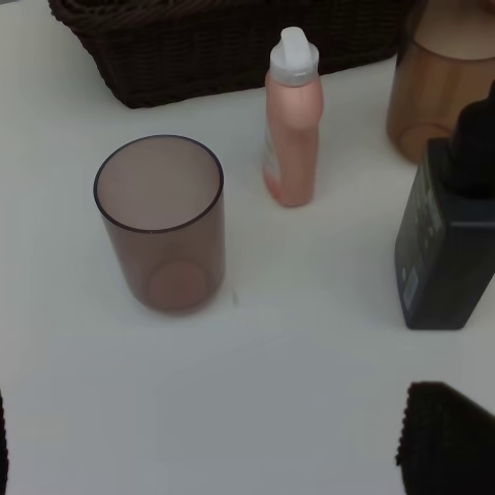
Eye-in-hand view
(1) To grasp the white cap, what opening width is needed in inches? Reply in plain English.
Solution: To grasp the white cap, the gripper must open about 1.1 inches.
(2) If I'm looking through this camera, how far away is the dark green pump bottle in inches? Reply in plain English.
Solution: From the viewpoint of this photo, the dark green pump bottle is 12.1 inches away.
